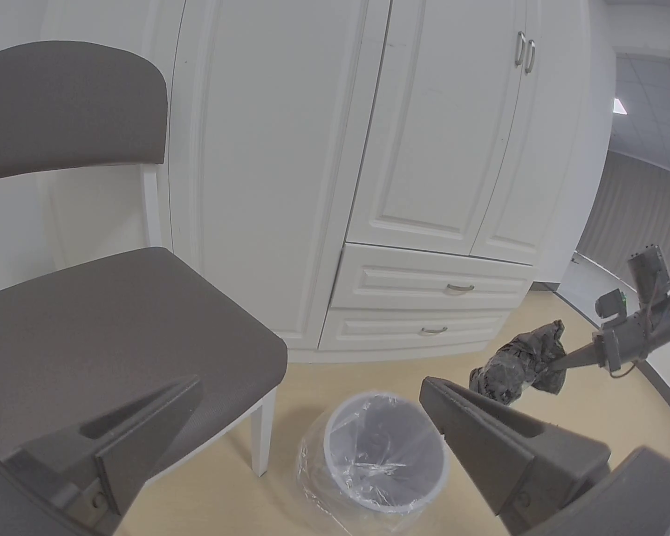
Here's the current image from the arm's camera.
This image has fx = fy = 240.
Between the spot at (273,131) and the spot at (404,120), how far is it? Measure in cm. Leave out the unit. 27.5
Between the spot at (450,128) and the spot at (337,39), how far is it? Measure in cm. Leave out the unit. 31.4
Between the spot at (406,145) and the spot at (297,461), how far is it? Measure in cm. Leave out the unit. 65.9
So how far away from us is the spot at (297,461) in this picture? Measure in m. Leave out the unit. 0.351
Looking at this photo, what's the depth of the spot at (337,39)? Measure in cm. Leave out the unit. 35.2
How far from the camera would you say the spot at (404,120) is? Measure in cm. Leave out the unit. 46.0
